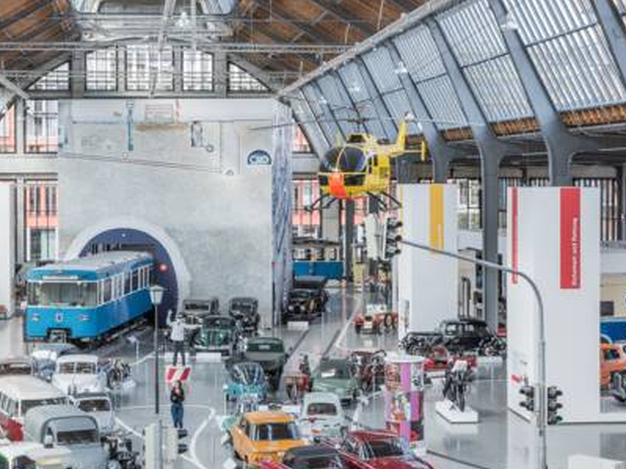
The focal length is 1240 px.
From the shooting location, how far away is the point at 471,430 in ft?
93.1

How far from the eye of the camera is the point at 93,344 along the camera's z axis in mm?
40842

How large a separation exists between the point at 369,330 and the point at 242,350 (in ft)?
42.7

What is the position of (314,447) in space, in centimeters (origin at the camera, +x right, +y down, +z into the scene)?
(2, 370, 2154)

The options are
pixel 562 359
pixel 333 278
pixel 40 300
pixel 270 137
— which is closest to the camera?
pixel 562 359

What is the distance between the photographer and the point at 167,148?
156ft

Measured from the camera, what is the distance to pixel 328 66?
5387 centimetres

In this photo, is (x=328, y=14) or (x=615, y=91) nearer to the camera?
(x=615, y=91)

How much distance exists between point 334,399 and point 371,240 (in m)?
9.43

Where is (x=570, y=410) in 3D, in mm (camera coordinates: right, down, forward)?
(5948, 4065, 28954)

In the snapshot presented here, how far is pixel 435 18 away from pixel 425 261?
7.93 m

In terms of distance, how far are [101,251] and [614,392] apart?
2457 centimetres

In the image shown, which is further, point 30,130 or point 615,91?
point 30,130

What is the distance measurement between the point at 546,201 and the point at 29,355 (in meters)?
16.0

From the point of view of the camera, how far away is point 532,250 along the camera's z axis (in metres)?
28.8

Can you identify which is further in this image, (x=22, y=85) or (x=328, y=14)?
(x=22, y=85)

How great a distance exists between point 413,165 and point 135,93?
717 inches

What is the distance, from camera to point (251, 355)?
33179 mm

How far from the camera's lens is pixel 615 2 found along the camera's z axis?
94.1ft

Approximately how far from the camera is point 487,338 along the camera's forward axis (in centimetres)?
4002

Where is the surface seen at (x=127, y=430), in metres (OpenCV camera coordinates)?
(-4.00, 4.23, 26.70)

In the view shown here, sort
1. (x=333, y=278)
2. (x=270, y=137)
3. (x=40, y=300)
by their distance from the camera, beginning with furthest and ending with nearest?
(x=333, y=278), (x=270, y=137), (x=40, y=300)

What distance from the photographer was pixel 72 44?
50697 millimetres
